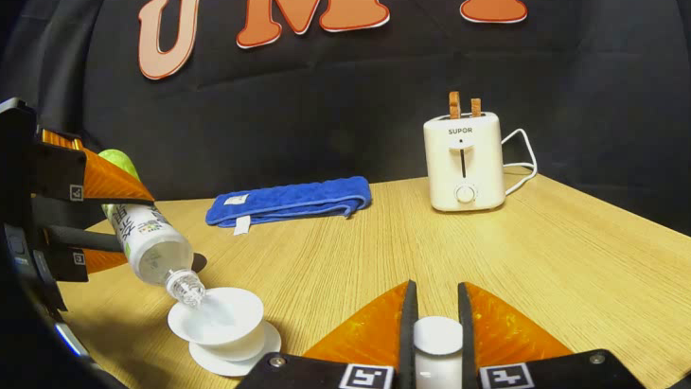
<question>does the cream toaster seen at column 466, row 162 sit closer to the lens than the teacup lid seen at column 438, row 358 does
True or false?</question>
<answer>false</answer>
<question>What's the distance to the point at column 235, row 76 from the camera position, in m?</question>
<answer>0.732 metres</answer>
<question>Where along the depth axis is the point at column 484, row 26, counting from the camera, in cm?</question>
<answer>62.1 centimetres</answer>
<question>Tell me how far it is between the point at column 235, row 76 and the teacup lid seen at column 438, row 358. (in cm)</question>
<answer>83.1 centimetres</answer>
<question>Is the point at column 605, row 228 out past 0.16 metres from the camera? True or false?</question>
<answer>true</answer>
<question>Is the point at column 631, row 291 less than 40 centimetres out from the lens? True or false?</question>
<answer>true</answer>
